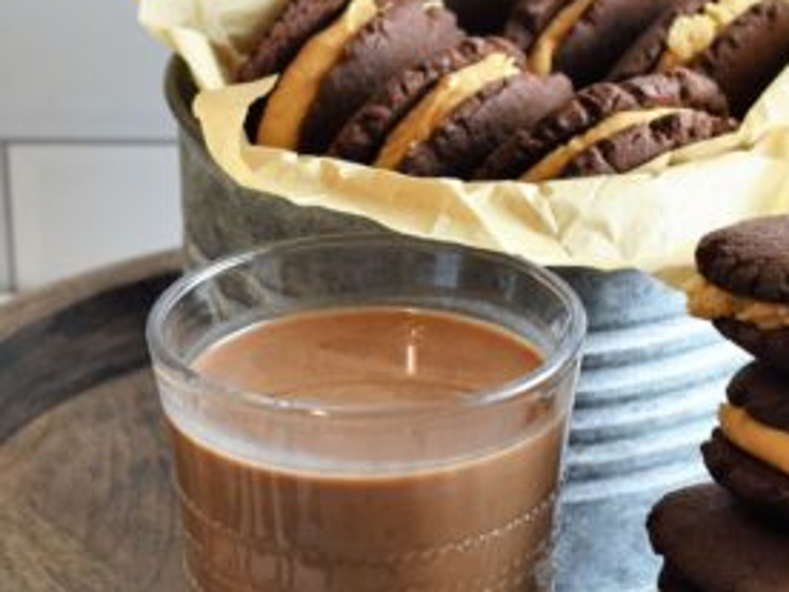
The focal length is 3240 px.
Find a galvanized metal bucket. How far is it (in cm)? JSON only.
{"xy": [613, 393], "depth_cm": 65.2}
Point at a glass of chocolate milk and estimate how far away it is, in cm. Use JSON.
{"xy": [367, 510], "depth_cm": 57.6}
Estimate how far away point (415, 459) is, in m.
0.575
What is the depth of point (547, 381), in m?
0.586
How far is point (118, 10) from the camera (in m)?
0.835
